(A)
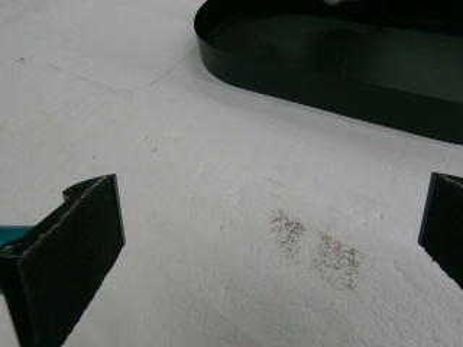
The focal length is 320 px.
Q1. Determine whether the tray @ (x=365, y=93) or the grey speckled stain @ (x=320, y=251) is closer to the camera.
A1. grey speckled stain

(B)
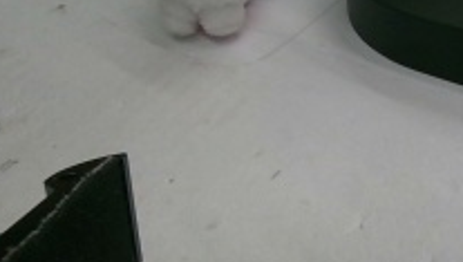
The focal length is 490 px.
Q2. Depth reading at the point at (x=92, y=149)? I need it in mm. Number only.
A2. 236

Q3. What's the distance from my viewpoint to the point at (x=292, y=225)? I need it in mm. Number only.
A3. 177

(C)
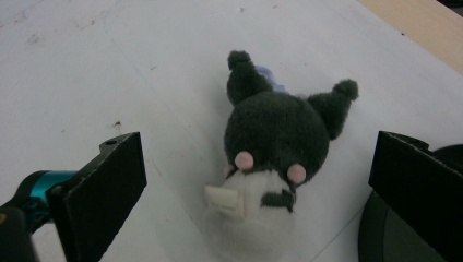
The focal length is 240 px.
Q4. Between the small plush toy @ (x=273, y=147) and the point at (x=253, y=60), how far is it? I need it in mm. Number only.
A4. 108

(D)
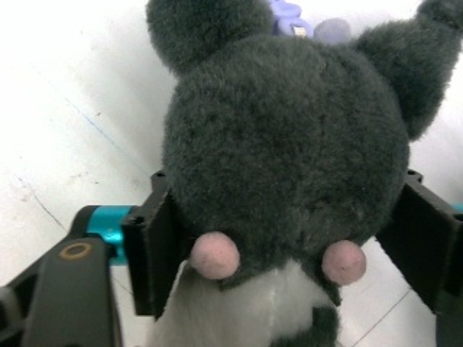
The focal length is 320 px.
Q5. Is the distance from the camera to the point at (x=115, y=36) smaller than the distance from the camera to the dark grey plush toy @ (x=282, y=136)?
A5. no

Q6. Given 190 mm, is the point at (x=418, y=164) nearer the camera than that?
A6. yes

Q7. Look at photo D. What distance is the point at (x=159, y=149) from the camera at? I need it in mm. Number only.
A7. 116

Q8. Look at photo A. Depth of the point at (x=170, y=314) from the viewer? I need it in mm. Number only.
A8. 148

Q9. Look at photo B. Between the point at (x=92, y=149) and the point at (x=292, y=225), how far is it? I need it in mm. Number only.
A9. 106

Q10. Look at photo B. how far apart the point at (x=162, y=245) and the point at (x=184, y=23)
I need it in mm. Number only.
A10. 131

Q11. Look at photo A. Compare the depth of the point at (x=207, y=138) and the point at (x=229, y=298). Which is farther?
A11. point at (x=207, y=138)

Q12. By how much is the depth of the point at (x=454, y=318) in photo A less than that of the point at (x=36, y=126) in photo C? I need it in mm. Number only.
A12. 59

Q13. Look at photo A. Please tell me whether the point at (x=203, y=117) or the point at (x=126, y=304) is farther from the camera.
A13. point at (x=203, y=117)

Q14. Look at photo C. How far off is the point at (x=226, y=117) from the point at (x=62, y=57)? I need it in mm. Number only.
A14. 162

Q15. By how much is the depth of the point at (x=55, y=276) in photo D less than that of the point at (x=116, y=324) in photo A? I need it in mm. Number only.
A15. 95

